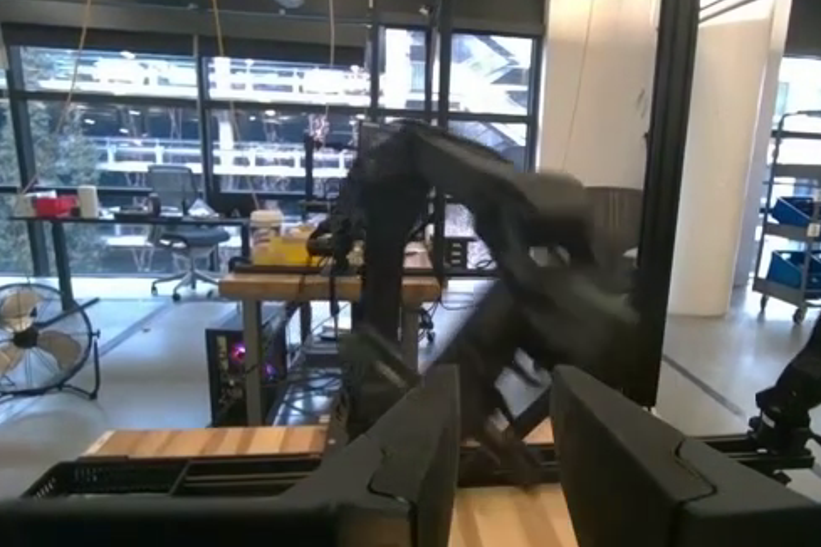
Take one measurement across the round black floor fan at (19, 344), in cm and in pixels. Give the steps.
Real size ≈ 59.5 cm
Opposite edges: (11, 286), (27, 395)
Apparent size = √((27 − 11)² + (395 − 286)²) = 110 px
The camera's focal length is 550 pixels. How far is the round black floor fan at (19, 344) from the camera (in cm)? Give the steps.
Distance = focal length × real size / apparent size = 550 × 59.5 / 110 = 297.5 cm
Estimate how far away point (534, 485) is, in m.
0.732
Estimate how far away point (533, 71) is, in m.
4.341
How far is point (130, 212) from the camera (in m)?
4.068
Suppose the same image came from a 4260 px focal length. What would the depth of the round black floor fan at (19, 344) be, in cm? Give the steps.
Distance = focal length × real size / apparent size = 4260 × 59.5 / 110 = 2304.3 cm
